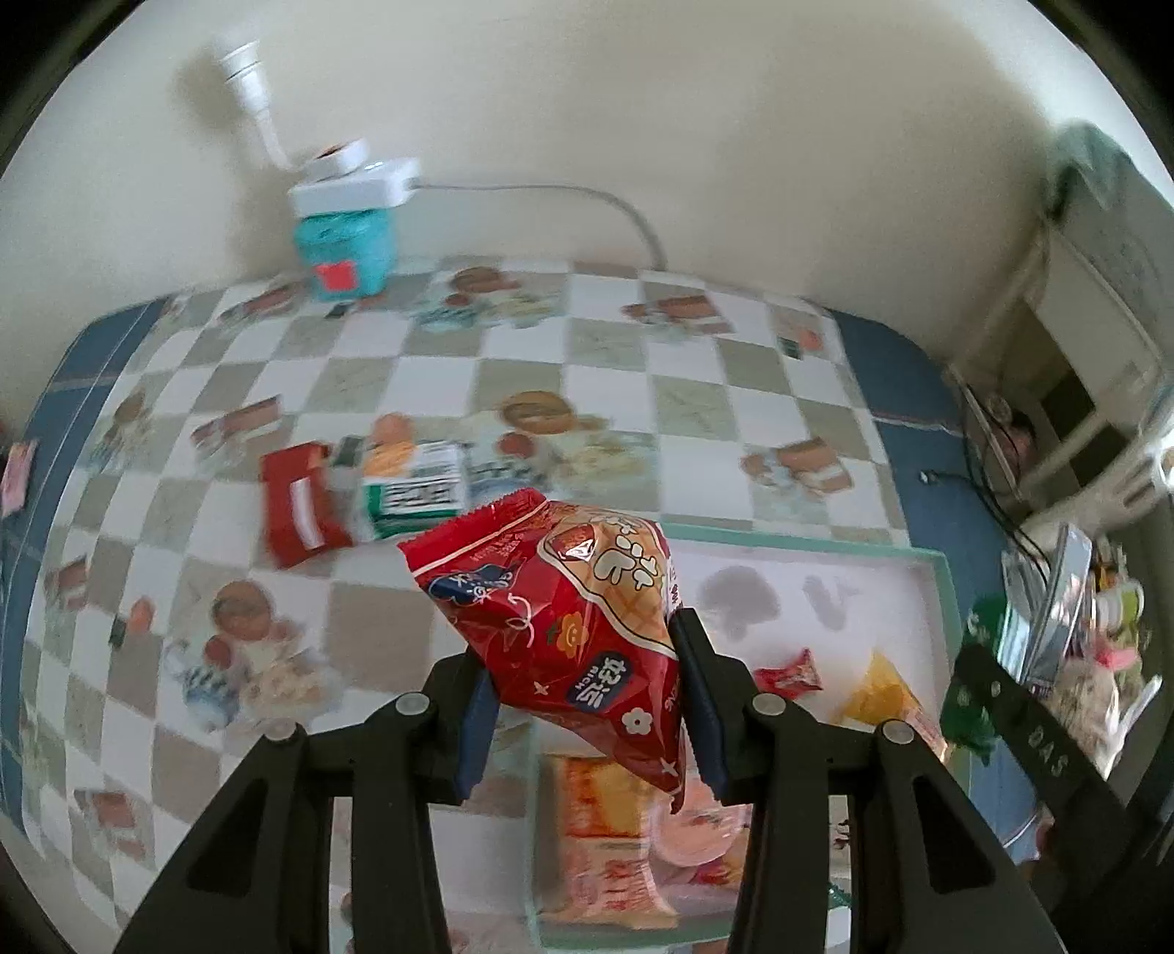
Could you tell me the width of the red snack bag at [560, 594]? 1.9 inches
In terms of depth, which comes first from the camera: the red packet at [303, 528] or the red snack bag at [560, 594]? the red snack bag
